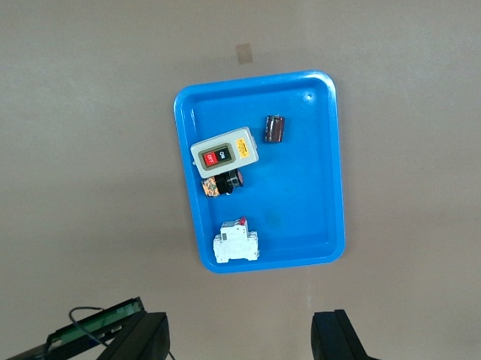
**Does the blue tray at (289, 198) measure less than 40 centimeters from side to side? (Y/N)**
Y

